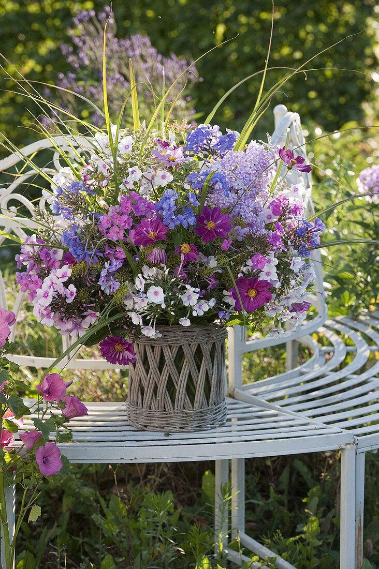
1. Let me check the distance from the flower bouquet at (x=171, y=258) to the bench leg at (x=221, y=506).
0.55 metres
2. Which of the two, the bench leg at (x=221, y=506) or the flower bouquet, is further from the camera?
the bench leg
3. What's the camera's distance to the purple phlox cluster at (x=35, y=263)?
1.71 metres
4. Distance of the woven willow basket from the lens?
1.74 metres
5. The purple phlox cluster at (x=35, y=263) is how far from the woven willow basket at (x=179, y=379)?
0.30 metres
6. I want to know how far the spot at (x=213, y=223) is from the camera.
1.61 metres
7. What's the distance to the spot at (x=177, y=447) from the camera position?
1.69 metres
